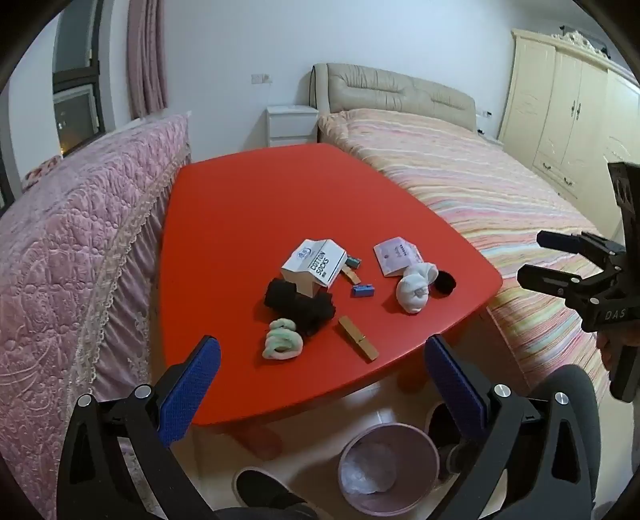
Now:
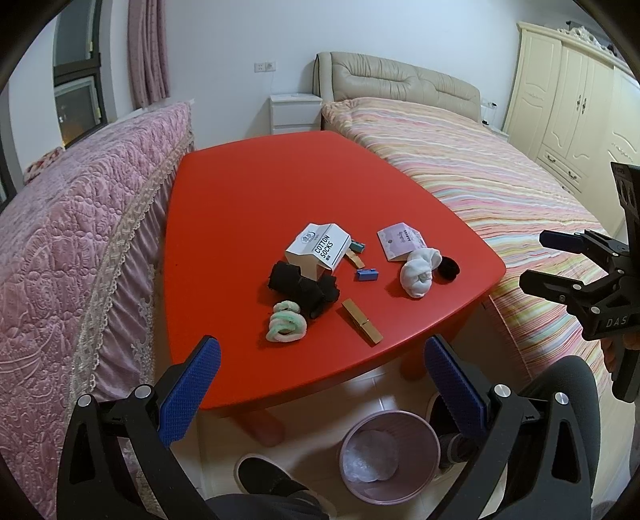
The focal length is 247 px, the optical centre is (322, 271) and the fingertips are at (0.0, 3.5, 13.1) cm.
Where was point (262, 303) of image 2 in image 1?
[258, 320]
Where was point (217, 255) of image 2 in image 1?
[212, 271]
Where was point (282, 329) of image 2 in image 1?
[278, 347]
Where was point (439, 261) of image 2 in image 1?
[436, 276]
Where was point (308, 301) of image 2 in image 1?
[304, 319]
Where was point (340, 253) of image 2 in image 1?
[336, 269]
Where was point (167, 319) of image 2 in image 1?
[164, 333]
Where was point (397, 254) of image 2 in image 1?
[393, 269]
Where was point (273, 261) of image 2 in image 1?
[268, 278]
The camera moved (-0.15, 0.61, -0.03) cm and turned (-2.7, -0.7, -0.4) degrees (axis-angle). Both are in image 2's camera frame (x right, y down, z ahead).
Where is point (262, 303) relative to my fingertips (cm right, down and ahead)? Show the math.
Same point in image 1: (258, 320)
Lens distortion: small
Without the rotation = (258, 320) rotated by (2.7, 0.7, 0.4) degrees = (261, 307)
Parallax in y = 307 - 303 = 4 px, too small to triangulate
Depth by eye ≈ 27.8 cm
Right of the camera ≈ -7.0 cm
Down from the camera ≈ 3.7 cm
From the fingertips = (right, down, depth) - fingertips = (-7.0, 3.7, 27.8) - (0.0, 3.5, 13.1) = (-7.0, 0.2, 14.7) cm
Between the fingers? no
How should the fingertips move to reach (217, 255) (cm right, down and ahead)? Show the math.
Same point in image 1: (212, 271)
Lens distortion: small
Without the rotation = (212, 271) rotated by (2.7, 0.7, 0.4) degrees = (216, 259)
Parallax in y = 259 - 255 = 4 px, too small to triangulate
Depth by eye ≈ 32.6 cm
Right of the camera ≈ -15.0 cm
Down from the camera ≈ -2.3 cm
From the fingertips = (right, down, depth) - fingertips = (-15.0, -2.3, 32.6) - (0.0, 3.5, 13.1) = (-15.0, -5.8, 19.5) cm
Between the fingers? no
